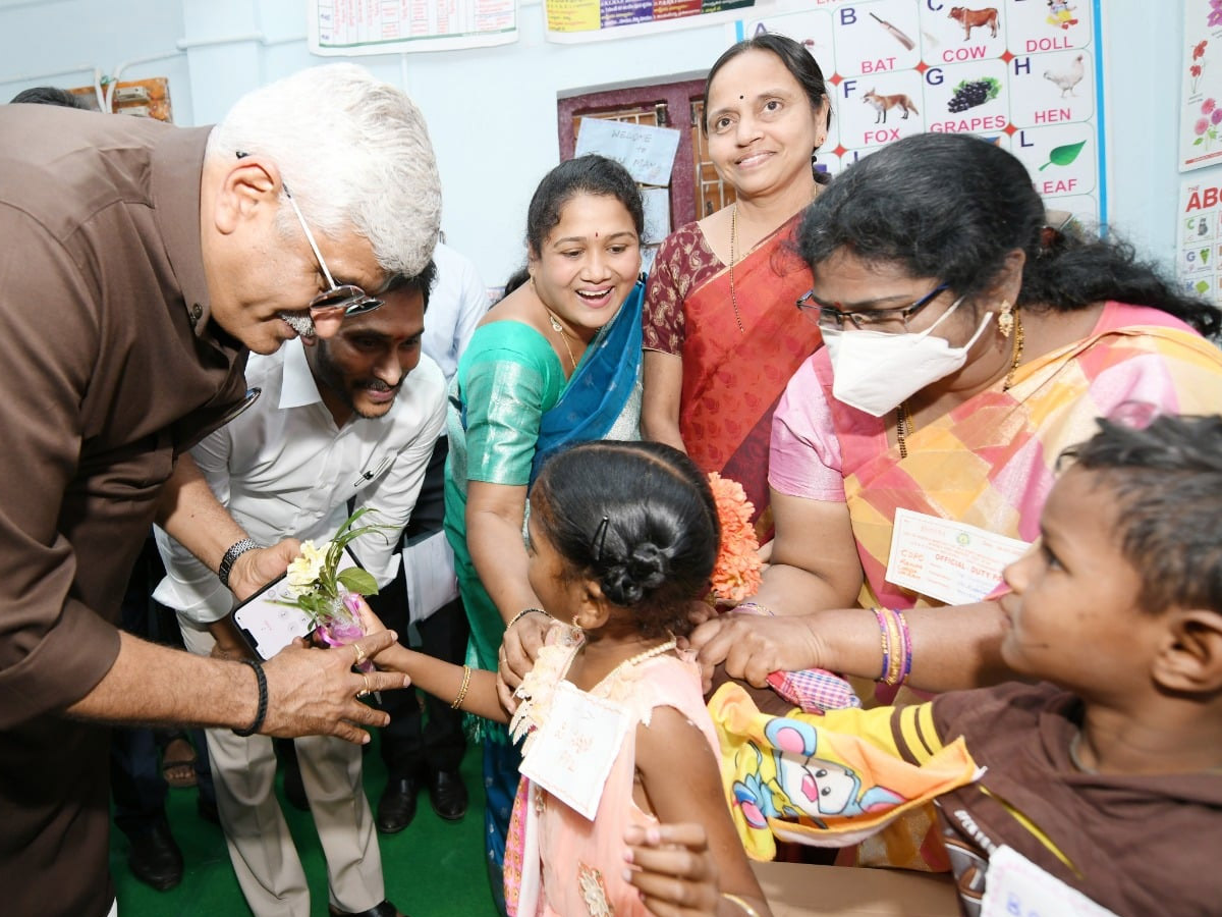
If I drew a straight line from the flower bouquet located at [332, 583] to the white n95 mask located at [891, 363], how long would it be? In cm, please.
60.6 cm.
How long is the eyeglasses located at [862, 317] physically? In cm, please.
14.6 cm.
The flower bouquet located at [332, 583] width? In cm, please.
9.6 cm.
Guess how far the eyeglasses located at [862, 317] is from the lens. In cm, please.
102.8 cm.
